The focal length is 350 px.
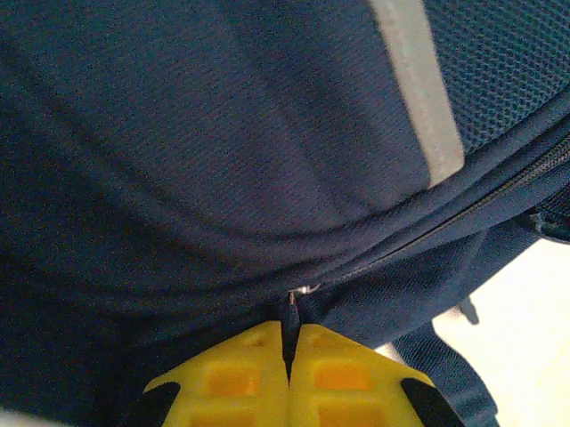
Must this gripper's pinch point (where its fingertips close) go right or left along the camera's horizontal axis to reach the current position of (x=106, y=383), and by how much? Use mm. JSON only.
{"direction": "left", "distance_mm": 43}

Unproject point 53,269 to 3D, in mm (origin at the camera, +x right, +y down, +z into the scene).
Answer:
(-41, 10, 61)

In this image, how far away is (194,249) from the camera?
0.206 feet

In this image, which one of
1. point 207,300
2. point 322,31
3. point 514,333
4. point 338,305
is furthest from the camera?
point 514,333

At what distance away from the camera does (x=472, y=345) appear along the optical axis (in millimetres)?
164

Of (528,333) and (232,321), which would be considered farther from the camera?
(528,333)

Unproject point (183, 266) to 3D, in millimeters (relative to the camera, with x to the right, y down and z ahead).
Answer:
(-19, 10, 66)

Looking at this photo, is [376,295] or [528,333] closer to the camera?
[376,295]

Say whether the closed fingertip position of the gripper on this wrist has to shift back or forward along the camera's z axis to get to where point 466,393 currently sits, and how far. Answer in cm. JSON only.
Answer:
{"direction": "forward", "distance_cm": 5.9}

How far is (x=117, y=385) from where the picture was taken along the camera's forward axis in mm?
82

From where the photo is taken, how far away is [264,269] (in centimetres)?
7.0

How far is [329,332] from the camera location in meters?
0.085

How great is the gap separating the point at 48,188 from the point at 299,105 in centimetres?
4.1

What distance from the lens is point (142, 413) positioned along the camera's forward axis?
0.055 m

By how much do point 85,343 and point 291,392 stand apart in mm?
47

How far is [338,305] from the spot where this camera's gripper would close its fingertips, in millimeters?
18

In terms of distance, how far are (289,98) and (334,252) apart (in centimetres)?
3.1

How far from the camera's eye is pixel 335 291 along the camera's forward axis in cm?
10.2

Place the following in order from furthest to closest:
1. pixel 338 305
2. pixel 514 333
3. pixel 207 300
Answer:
pixel 514 333, pixel 338 305, pixel 207 300

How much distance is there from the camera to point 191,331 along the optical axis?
82 mm

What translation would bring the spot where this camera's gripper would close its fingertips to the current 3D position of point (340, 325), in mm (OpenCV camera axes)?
(14, -3, 7)

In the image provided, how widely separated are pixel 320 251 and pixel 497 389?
0.169 metres

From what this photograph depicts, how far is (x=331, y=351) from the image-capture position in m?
0.075

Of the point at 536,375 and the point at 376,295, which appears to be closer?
the point at 376,295

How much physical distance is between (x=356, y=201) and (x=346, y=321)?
0.163 feet

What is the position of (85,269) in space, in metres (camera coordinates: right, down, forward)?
(-0.036, 0.010, 0.062)
